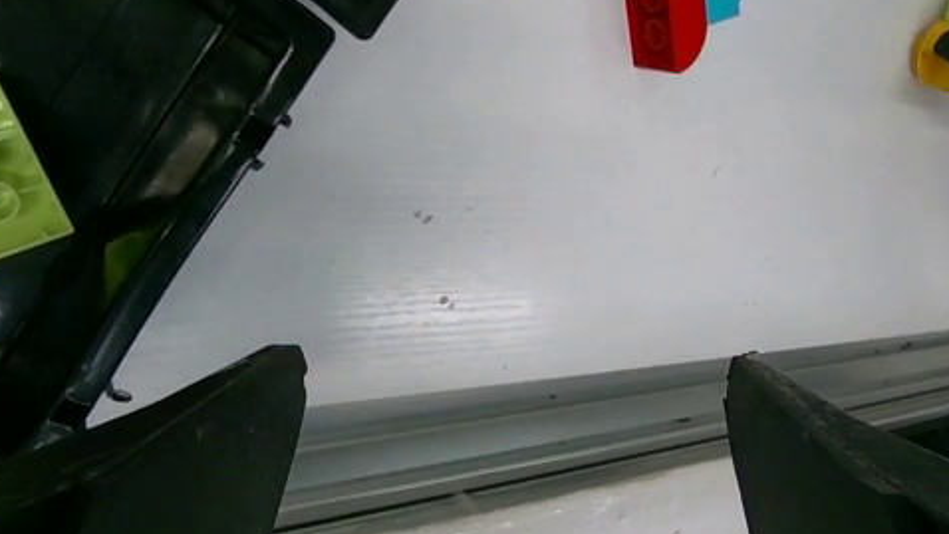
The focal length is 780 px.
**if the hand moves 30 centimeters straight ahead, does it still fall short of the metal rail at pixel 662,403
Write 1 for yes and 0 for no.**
0

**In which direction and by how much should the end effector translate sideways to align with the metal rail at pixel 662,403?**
About 7.5 centimeters to the right.

